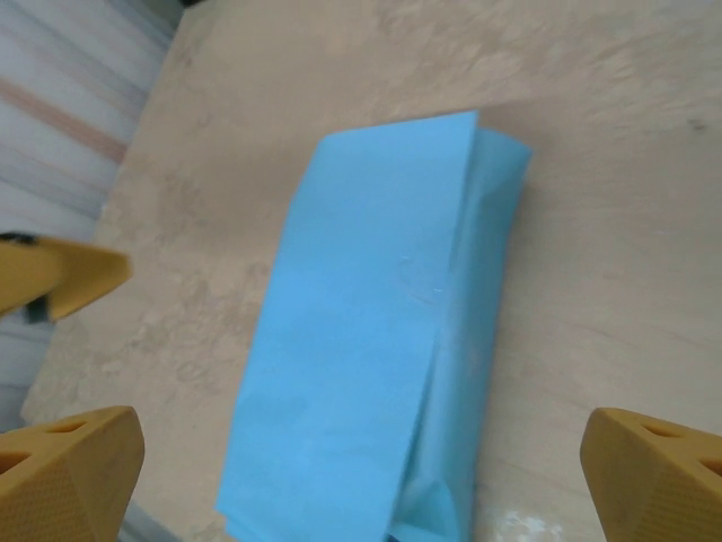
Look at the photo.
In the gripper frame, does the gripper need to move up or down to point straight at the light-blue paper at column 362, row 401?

Down

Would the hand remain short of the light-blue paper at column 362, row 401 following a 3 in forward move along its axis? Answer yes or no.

Yes

